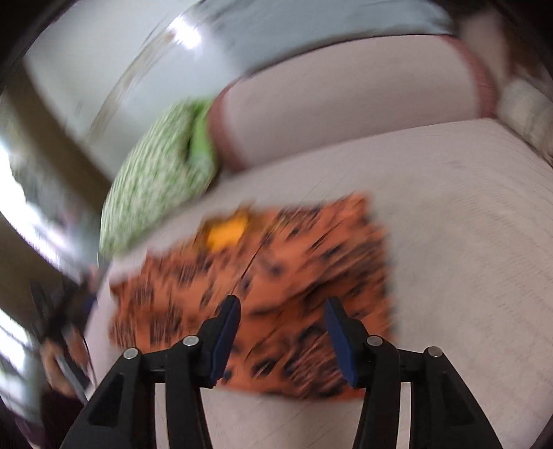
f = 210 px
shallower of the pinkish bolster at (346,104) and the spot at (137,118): The pinkish bolster at (346,104).
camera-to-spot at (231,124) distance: 0.454 m.
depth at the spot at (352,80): 0.323 m.
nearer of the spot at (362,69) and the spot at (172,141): The spot at (362,69).
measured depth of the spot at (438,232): 0.209 m.
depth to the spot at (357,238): 0.219 m.
